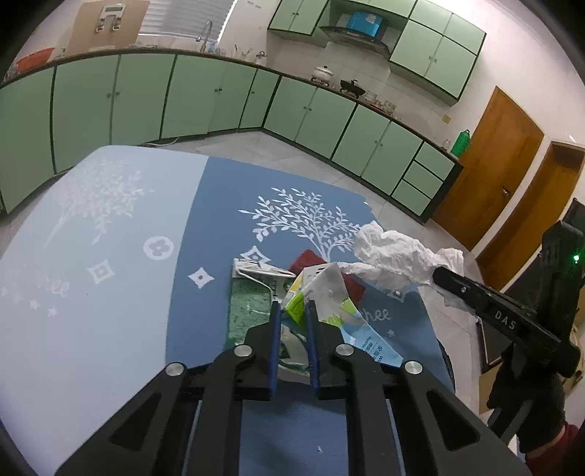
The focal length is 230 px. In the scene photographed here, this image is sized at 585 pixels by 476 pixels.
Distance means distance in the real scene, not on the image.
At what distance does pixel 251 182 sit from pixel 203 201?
3.94 inches

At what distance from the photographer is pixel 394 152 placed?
1812 millimetres

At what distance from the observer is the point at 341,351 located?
0.245 ft

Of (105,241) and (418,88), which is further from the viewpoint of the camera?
(418,88)

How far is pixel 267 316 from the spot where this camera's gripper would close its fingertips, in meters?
0.059

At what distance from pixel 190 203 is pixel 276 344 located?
237mm

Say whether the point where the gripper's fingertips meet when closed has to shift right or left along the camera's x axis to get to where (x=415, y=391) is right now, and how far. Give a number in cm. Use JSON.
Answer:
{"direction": "right", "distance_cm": 3.9}

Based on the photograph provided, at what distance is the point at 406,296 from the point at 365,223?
0.523 feet

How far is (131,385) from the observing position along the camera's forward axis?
0.340 ft

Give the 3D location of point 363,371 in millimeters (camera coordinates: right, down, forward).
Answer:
(24, 40, 64)

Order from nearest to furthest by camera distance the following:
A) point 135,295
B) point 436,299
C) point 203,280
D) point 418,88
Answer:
point 135,295 < point 203,280 < point 436,299 < point 418,88

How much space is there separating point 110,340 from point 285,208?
0.277 meters

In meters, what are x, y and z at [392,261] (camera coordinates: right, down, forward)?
(0.092, 0.011, 0.192)

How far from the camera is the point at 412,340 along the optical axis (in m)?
0.222

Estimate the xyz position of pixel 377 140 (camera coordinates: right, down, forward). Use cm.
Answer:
(80.0, -102.9, 183.9)

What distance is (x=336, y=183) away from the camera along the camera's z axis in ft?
6.127

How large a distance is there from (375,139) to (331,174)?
565 millimetres

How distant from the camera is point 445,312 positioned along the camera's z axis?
112.3cm

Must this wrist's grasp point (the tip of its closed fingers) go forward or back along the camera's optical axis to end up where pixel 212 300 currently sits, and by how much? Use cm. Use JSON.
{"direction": "forward", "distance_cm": 5.2}

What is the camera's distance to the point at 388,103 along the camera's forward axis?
5.507 feet

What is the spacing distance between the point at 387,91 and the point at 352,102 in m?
0.651

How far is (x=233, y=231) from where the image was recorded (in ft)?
0.833

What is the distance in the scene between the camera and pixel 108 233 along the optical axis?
18.1cm

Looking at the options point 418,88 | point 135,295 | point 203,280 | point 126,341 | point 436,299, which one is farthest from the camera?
point 418,88

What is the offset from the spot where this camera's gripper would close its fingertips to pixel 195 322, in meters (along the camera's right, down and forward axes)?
(-0.078, 0.024, 0.031)

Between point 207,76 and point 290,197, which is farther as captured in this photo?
point 207,76
